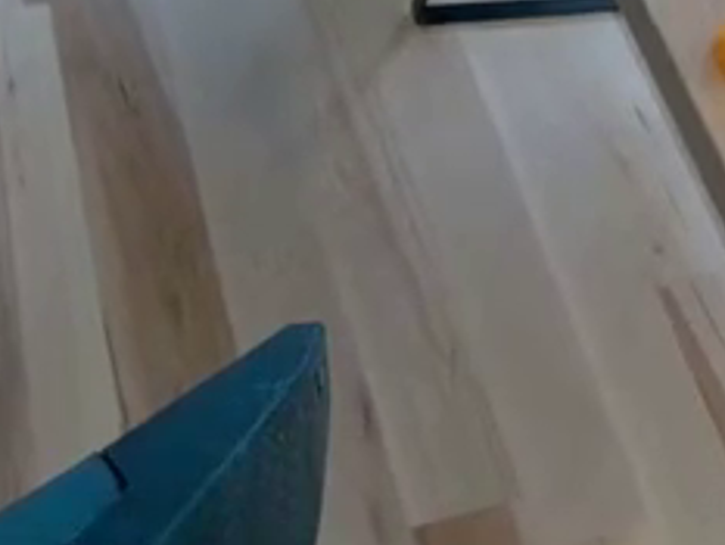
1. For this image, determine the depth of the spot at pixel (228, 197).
16.1 inches.
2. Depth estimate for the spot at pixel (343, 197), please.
It's roughly 16.5 inches from the lens.
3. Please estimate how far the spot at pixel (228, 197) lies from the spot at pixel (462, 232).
3.8 inches or so.
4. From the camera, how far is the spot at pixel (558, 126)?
Depth: 18.1 inches.
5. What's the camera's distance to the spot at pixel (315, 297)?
It's roughly 15.7 inches from the lens.
